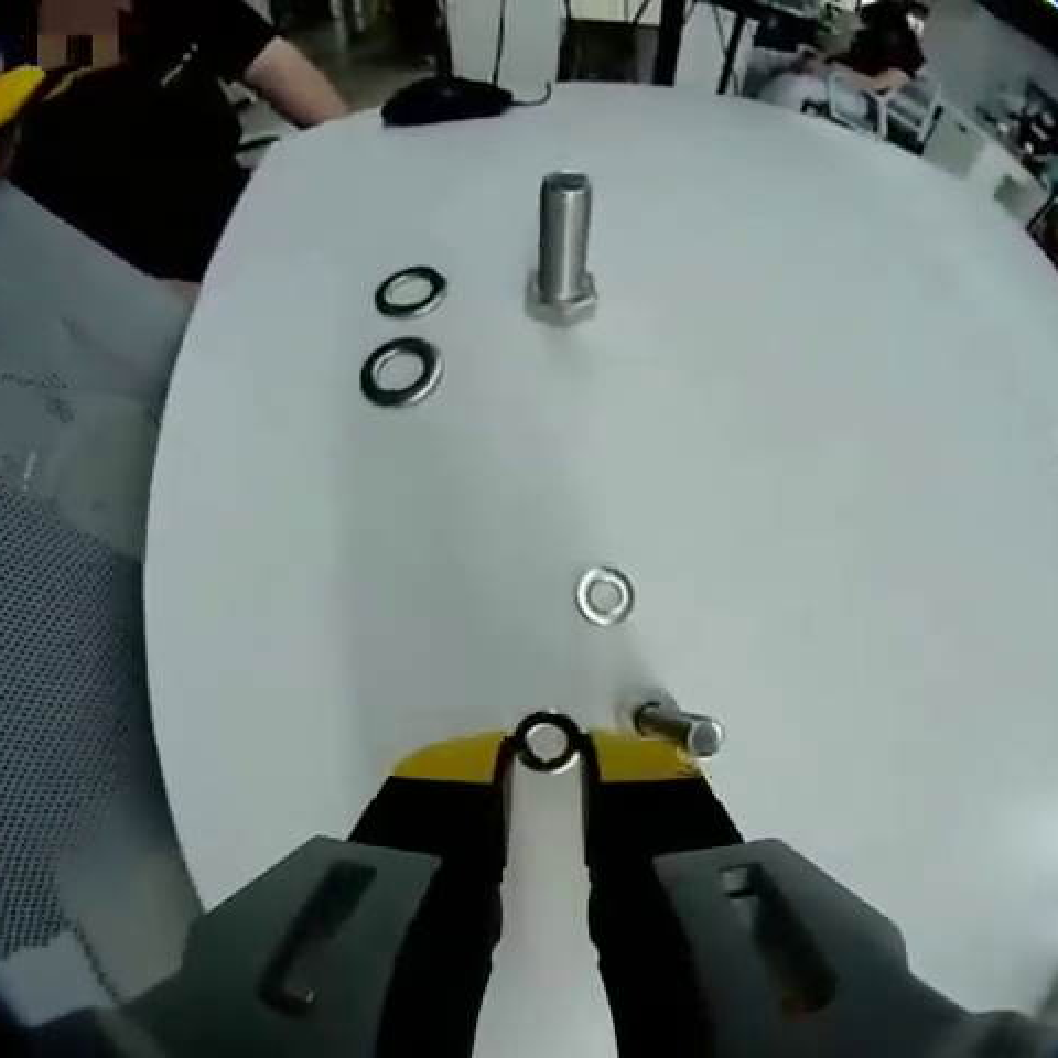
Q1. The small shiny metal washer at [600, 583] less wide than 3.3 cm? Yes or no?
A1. Yes.

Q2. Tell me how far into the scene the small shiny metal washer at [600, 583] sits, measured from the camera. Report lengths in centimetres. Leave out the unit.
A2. 15.9

